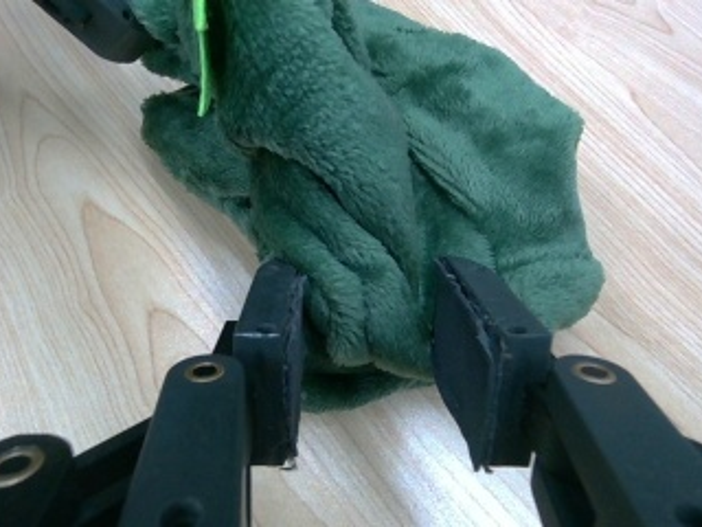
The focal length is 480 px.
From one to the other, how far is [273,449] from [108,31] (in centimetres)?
13.9

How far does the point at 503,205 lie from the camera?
133 millimetres

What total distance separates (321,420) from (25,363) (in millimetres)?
102

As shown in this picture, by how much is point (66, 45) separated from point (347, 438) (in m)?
0.224

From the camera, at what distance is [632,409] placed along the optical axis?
6.3 cm

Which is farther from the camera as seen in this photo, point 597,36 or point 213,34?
point 597,36

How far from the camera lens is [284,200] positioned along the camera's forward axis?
4.25 inches

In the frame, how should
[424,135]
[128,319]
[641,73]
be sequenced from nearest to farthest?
1. [424,135]
2. [128,319]
3. [641,73]

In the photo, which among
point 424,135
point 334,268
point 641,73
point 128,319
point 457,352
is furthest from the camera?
point 641,73

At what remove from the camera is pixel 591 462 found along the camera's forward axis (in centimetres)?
5.7

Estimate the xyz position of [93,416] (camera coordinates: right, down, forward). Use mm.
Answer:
(-83, 49, 149)

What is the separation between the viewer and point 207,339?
0.532ft

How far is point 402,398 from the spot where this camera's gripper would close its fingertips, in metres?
0.060

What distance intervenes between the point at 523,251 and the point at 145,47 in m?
0.134

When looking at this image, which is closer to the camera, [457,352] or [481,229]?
[457,352]

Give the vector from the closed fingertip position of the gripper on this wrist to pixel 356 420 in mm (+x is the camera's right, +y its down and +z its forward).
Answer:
(-2, 44, 41)

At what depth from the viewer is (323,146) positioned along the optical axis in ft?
0.376

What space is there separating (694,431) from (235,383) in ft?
0.530

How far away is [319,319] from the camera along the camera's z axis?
0.107 metres

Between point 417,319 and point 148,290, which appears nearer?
point 417,319

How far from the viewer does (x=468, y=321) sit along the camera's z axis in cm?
8.3

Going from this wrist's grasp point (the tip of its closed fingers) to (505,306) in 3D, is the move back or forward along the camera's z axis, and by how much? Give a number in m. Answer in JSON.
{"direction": "back", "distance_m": 0.032}

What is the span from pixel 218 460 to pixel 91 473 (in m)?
0.020

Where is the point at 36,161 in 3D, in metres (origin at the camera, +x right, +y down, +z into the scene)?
(-0.132, -0.043, 0.192)

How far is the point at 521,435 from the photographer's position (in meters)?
0.077

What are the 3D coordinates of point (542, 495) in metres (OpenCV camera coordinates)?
(0.028, 0.034, 0.071)

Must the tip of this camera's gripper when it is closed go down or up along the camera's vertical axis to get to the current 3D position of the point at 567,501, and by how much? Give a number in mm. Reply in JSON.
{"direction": "down", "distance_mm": 26}
